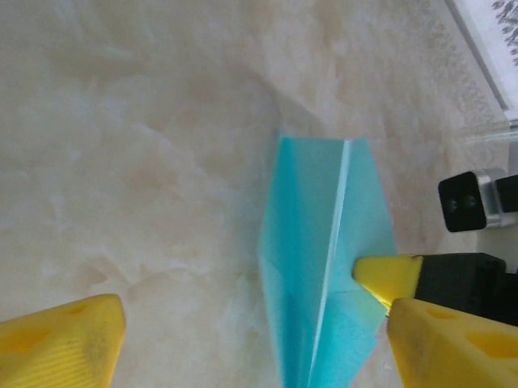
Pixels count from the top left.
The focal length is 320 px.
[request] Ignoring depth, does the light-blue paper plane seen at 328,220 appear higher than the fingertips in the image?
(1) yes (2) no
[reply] 1
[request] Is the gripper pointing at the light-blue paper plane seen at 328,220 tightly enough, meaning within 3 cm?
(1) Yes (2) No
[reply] 2
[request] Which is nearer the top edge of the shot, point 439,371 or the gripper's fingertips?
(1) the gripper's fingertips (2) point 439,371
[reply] 1
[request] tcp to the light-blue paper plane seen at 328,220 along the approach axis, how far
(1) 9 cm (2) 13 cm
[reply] 1
